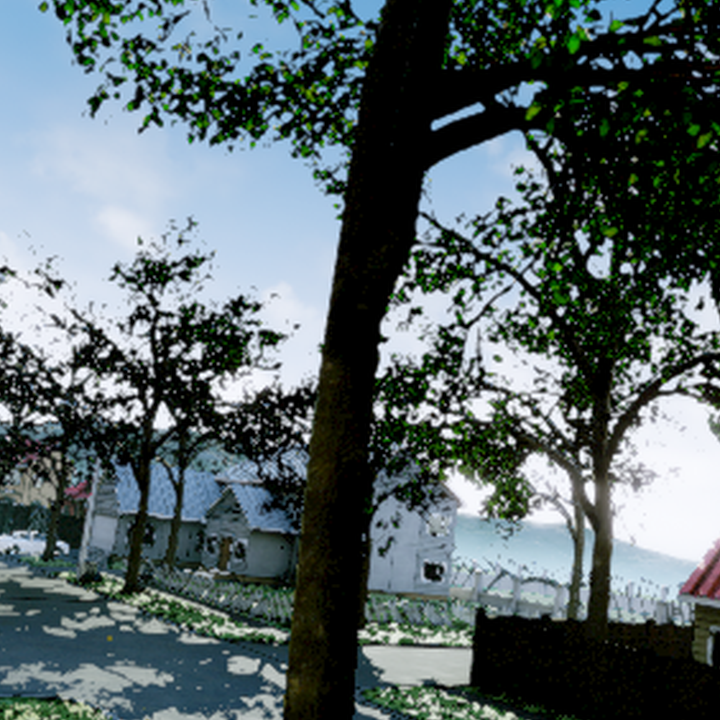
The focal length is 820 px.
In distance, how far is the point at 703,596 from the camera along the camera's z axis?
963 inches

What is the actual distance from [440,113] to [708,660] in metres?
22.1

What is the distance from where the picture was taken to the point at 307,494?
8.36m

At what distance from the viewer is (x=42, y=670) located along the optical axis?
63.9 ft

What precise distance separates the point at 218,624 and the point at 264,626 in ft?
7.16

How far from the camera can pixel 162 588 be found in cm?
4063

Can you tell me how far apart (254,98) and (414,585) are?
42.6 metres

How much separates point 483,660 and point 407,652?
22.2 feet

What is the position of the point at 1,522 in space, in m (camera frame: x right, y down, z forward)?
(-30.27, 13.93, 68.42)

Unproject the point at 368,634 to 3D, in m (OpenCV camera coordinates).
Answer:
(0.37, 11.24, 32.57)

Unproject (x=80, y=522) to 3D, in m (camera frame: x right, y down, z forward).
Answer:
(-20.14, 11.89, 58.39)

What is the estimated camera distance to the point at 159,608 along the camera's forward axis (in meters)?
32.5

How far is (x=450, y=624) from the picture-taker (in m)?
38.8

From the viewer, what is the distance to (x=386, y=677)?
78.9 ft

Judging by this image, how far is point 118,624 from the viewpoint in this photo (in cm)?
2812

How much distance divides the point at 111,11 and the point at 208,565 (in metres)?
40.1

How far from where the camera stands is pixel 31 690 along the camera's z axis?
685 inches

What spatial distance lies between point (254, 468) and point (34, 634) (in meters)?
34.1
